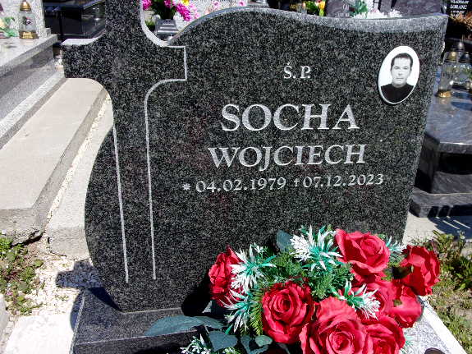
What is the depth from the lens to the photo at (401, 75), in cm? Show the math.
Edge pixels: (408, 46), (391, 104)
True size parallel to the image plane ≈ 13.6 cm
Apparent size = √((408 − 391)² + (104 − 46)²) = 60 px
Focal length ≈ 430 px
Distance from the camera = focal length × true size / apparent size = 430 × 13.6 / 60 = 97.5 cm
